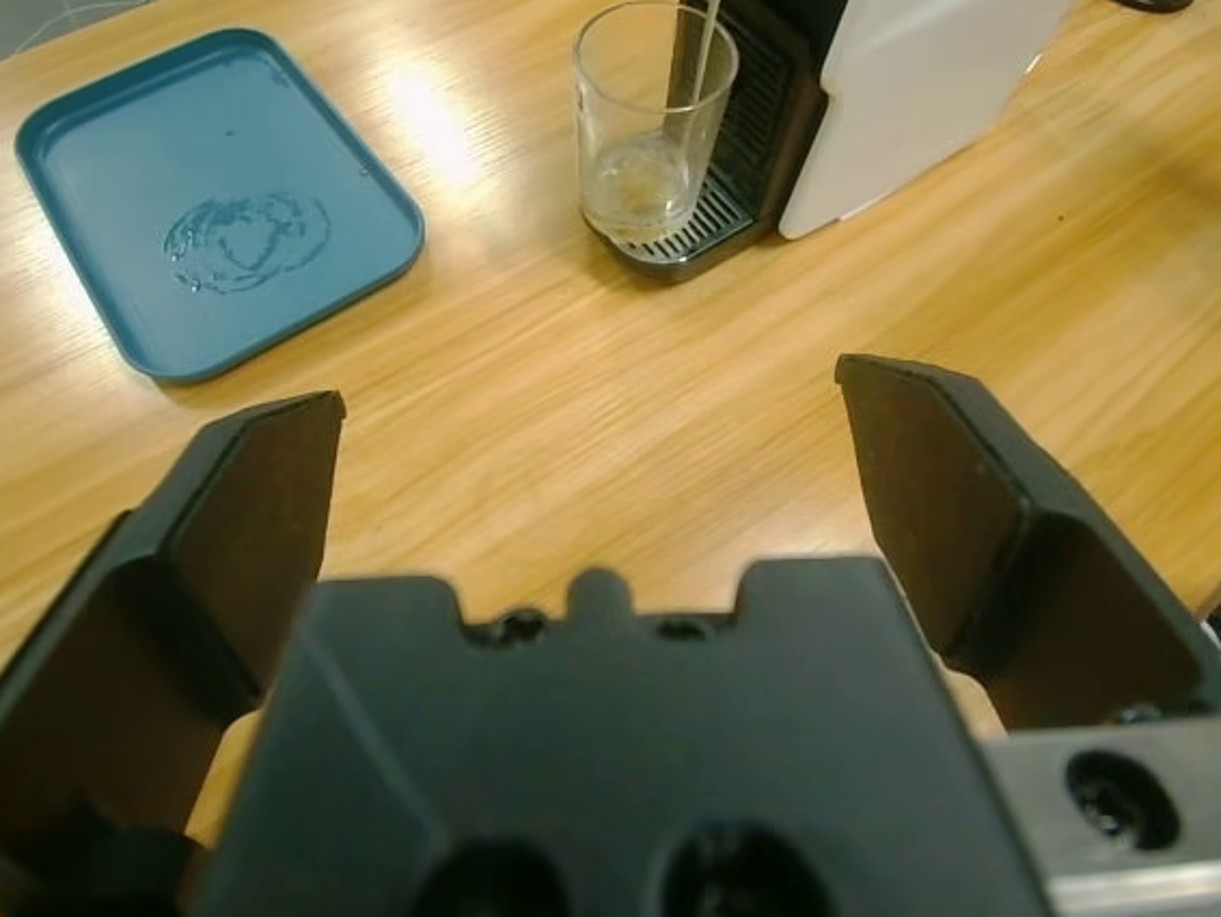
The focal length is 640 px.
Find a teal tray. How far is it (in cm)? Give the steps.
Position in the image: (218, 195)
Opposite edges: (76, 269), (346, 125)
Size in pixels = sqrt((346 - 76)**2 + (269 - 125)**2) = 306 px
Physical size ~ 17.3 cm
Depth = focal length * physical size / size in pixels = 640 * 17.3 / 306 = 36.2 cm
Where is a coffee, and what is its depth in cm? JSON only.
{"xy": [639, 201], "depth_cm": 32.0}
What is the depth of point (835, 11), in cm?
24.8
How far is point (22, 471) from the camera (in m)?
0.31
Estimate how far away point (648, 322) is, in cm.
35.4
